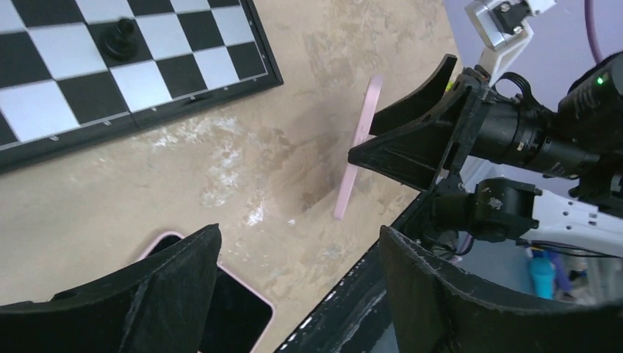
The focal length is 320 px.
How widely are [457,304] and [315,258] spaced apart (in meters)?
0.335

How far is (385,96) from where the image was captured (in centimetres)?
49.1

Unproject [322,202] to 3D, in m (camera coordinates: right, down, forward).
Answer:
(0.007, 0.030, 0.403)

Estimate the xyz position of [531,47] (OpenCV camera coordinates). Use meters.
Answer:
(0.405, -0.248, 0.587)

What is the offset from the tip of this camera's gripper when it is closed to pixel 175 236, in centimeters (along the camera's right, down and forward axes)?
(-11.8, 2.7, 13.3)

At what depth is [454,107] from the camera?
24.5 centimetres

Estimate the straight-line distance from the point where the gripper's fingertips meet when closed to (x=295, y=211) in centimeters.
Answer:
22.9

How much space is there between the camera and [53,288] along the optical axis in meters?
0.236

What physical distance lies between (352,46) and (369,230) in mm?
264

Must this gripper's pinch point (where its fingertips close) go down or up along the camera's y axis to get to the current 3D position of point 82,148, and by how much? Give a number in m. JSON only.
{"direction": "up", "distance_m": 0.048}

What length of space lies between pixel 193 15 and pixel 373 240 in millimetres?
354

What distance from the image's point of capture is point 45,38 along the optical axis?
22.4 cm

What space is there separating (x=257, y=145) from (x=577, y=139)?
289 mm

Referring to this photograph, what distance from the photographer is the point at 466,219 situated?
0.482 metres

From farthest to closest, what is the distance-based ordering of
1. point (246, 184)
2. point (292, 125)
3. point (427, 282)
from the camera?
point (292, 125) → point (246, 184) → point (427, 282)

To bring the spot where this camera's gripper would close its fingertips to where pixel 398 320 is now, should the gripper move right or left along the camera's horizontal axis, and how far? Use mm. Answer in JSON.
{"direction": "right", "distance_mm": 37}

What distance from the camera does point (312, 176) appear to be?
0.395 m

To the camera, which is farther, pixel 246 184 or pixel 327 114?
pixel 327 114

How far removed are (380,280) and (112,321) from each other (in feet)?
1.410

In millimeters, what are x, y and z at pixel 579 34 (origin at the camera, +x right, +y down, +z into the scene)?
(447, -245, 532)

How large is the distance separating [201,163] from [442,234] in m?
0.408

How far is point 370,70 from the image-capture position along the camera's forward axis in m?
0.472

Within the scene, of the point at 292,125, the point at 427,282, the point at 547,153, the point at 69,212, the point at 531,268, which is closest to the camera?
the point at 427,282

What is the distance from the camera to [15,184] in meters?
0.226

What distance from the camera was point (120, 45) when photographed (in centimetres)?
24.2

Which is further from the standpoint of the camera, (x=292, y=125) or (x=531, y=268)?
(x=531, y=268)

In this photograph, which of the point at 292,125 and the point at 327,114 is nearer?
the point at 292,125
